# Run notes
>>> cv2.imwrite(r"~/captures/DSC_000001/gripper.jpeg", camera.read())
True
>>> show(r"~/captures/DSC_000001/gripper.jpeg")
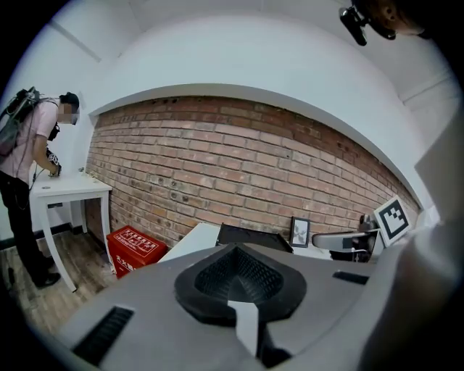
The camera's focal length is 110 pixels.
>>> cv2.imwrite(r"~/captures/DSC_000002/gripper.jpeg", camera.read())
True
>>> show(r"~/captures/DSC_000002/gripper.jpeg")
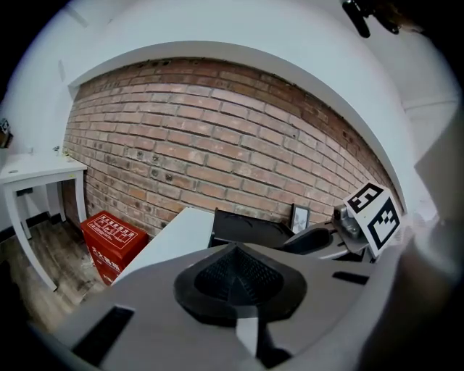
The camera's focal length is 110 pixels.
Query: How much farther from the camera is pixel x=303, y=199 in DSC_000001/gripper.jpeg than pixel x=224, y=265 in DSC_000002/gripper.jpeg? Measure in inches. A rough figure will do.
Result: 17 in
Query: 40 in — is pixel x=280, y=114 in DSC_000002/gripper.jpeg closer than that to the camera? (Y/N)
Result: Y
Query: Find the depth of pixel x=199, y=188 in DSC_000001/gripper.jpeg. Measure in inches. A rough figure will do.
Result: Around 22 in
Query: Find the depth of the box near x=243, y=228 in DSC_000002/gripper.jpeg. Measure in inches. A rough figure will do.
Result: Around 11 in
